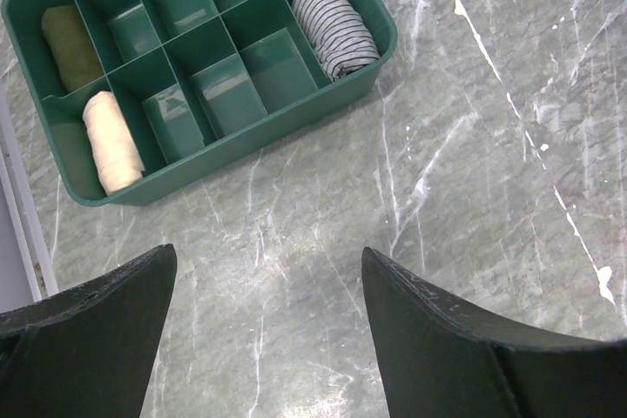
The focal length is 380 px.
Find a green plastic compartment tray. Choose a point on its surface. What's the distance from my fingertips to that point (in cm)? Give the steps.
Where the fingertips would meet: pixel (267, 255), depth ~ 14.9 cm
Green plastic compartment tray: pixel (215, 78), depth ~ 40.3 cm
Ahead = object depth - fingertip depth = 40.3 - 14.9 = 25.4 cm
Right of the fingertips ~ -6.6 cm
Down from the fingertips ~ -16.0 cm
Distance = sqrt(ahead**2 + right**2 + down**2) = sqrt(25.4**2 + (-6.6)**2 + (-16.0)**2) = 30.7 cm
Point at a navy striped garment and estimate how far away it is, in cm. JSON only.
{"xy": [331, 22], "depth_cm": 32.8}
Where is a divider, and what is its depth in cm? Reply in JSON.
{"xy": [272, 43], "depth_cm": 40.0}
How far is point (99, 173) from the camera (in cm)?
35.3
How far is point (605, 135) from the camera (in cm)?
34.8
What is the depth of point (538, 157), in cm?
35.4
